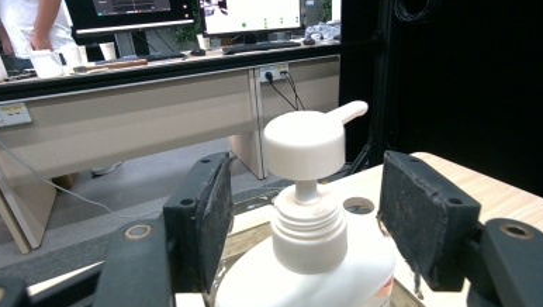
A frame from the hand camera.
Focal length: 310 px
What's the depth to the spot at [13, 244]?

57 inches

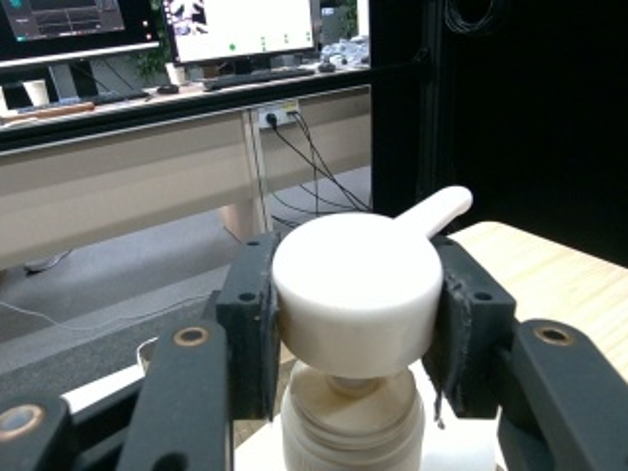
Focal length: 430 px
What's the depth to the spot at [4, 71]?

55 inches

